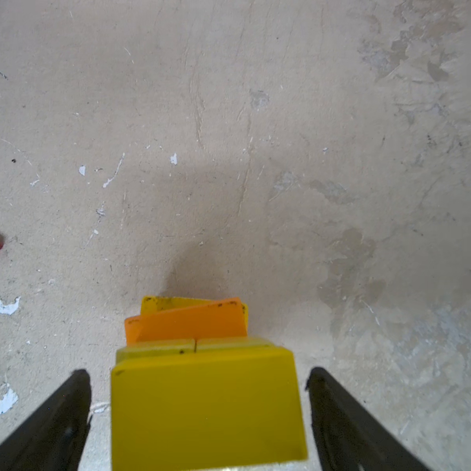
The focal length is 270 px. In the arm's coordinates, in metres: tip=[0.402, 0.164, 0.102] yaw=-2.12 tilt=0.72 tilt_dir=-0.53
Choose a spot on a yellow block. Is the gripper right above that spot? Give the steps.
Yellow block: pixel (207, 409)
Spot straight below the gripper: (195, 385)
Gap right in the picture ≈ 0.003 m
Gap up in the picture ≈ -0.004 m
Picture right, in the arm's axes = (cos(yaw), sin(yaw)) = (cos(-2.12), sin(-2.12)) = (-0.522, -0.853)
Picture up, in the arm's axes = (-sin(yaw), cos(yaw)) = (0.853, -0.522)
Move = gap right × picture right + gap up × picture up = 0.003 × (-0.522, -0.853) + (-0.004) × (0.853, -0.522) = (-0.005, 0.000) m
New position = tip + move = (0.402, 0.164) + (-0.005, 0.000) = (0.397, 0.164) m
Distance to move = √((-0.005)² + 0.000²) = 0.005 m
Lined up (within 0.02 m)? 0.005 < 0.02, so yes
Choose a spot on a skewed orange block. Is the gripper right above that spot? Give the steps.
Skewed orange block: pixel (215, 319)
Spot straight below the gripper: (195, 385)
Gap right in the picture ≈ 0.009 m
Gap up in the picture ≈ 0.020 m
Picture right, in the arm's axes = (cos(yaw), sin(yaw)) = (cos(-2.12), sin(-2.12)) = (-0.522, -0.853)
Picture up, in the arm's axes = (-sin(yaw), cos(yaw)) = (0.853, -0.522)
Move = gap right × picture right + gap up × picture up = 0.009 × (-0.522, -0.853) + 0.020 × (0.853, -0.522) = (0.012, -0.018) m
New position = tip + move = (0.402, 0.164) + (0.012, -0.018) = (0.414, 0.146) m
Distance to move = √(0.012² + (-0.018)²) = 0.022 m
Lined up (within 0.02 m)? 0.022 ≥ 0.02, so no
